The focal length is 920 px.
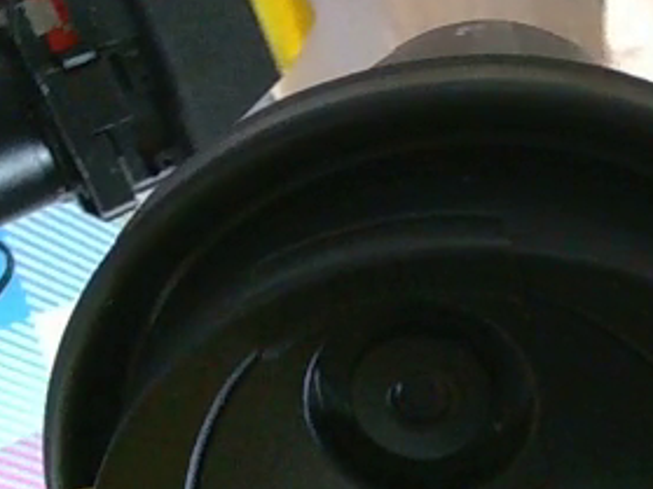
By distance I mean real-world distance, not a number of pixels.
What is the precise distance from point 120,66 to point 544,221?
220 millimetres

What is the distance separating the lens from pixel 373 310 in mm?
76

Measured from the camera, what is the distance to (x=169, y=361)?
78mm

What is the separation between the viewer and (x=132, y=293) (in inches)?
3.47

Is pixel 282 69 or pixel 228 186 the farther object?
pixel 282 69

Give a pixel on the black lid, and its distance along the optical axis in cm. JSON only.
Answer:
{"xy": [480, 429], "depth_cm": 7.9}

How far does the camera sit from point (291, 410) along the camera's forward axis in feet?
0.258

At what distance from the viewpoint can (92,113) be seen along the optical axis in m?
0.256

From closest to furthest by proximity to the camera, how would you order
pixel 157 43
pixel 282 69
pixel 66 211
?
pixel 157 43
pixel 282 69
pixel 66 211

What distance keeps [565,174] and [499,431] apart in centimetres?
2.3

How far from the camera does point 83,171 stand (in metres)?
0.257

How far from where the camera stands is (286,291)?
0.073 metres

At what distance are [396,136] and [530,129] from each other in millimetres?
12

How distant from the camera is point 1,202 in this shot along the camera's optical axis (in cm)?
27.1

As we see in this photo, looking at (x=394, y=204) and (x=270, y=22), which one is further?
(x=270, y=22)

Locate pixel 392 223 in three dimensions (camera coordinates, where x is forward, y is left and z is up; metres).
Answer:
(0.074, -0.005, 0.002)

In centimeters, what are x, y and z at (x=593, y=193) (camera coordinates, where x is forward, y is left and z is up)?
(7.5, -2.2, 0.4)
